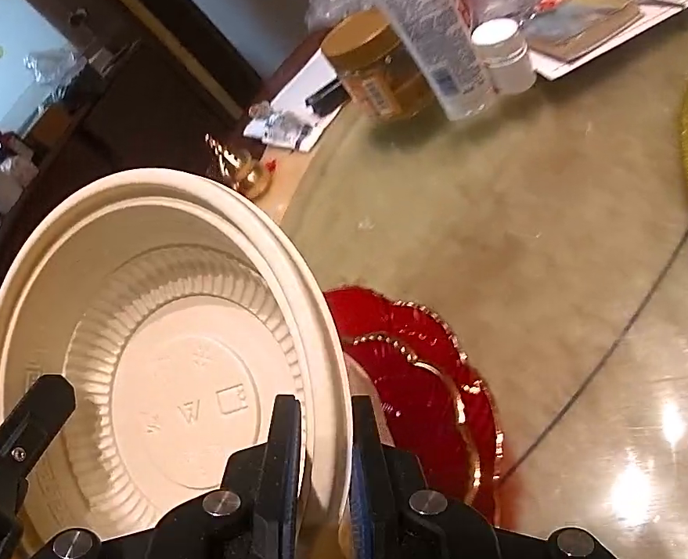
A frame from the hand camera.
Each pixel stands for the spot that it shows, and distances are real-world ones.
How much is the distance from the spot at pixel (x=668, y=517) to the spot at pixel (x=362, y=135)? about 397 mm
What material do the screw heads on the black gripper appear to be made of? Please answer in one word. Metal
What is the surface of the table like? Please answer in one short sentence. The table has a glossy, greenish-beige surface that reflects the light.
If I drew a straight line from the spot at pixel (x=663, y=189) to the red scalloped plate seen at (x=426, y=396), how long would it be? about 207 mm
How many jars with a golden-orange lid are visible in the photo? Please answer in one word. One
how far the spot at pixel (x=139, y=500) from the spot at pixel (x=619, y=295) about 257 mm
